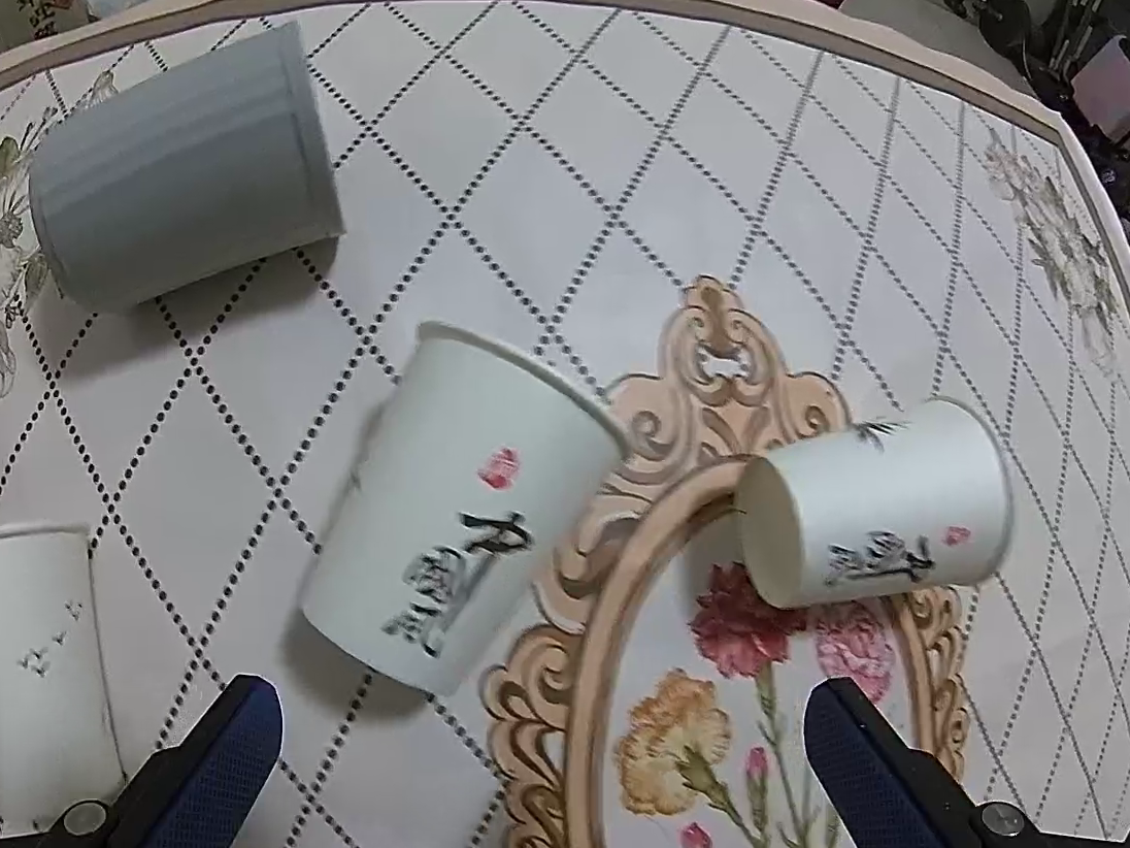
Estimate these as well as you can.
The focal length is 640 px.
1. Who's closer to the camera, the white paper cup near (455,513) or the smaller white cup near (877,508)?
The white paper cup
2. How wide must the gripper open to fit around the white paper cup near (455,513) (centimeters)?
5.8 centimeters
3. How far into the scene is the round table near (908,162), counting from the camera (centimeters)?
29.4 centimeters
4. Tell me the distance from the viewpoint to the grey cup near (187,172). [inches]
6.0 inches
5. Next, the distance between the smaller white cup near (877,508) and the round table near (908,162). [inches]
10.2 inches
